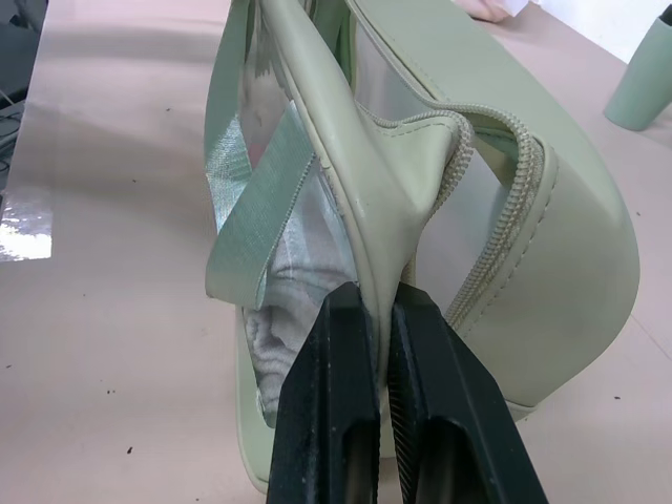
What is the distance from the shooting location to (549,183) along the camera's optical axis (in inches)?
3.31

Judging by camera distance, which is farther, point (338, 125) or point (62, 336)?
point (62, 336)

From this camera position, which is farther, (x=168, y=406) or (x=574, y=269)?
(x=168, y=406)

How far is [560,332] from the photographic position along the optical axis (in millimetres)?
103

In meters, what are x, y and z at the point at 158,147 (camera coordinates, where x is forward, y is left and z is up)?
(0.307, 0.128, 0.077)

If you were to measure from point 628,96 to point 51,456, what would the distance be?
60.7 centimetres

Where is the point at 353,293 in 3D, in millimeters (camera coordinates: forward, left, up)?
(83, -4, -8)

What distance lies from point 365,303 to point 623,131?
54.1 centimetres

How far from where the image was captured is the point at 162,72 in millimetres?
378

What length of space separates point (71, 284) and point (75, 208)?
60 millimetres

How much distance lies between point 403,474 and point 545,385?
2.64 inches

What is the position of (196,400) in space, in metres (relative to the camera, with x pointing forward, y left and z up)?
(0.191, 0.062, -0.068)

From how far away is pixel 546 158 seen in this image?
0.08 metres

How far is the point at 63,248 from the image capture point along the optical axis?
0.23 m

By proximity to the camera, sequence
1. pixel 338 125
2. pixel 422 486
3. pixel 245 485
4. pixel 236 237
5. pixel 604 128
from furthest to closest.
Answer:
pixel 604 128 → pixel 245 485 → pixel 236 237 → pixel 338 125 → pixel 422 486

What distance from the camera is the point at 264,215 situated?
12.1cm

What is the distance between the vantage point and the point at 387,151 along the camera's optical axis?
0.09 metres

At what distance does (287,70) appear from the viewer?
0.335ft

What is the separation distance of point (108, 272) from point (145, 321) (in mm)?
40

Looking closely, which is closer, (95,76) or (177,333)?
(177,333)

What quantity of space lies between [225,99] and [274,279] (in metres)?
0.12

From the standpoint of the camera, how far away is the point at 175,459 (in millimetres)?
173

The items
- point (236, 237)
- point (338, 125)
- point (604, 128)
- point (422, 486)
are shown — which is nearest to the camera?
point (422, 486)
